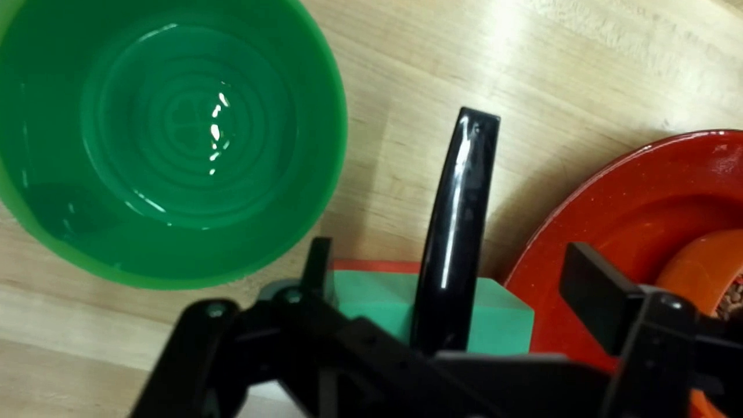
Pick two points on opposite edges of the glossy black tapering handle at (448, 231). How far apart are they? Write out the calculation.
True span ≈ 1.9 cm
Endpoints: (428, 228), (483, 236)
Span in the image = √((483 - 428)² + (236 - 228)²) = 56 px
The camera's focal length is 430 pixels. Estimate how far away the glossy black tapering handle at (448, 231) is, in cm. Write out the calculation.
Distance = focal length × true span / span in the image = 430 × 1.9 / 56 = 14.6 cm
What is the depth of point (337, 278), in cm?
17.9
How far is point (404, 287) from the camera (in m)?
0.174
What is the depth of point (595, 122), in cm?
23.5
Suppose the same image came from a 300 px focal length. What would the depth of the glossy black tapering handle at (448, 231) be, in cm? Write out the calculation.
Distance = focal length × true span / span in the image = 300 × 1.9 / 56 = 10.2 cm
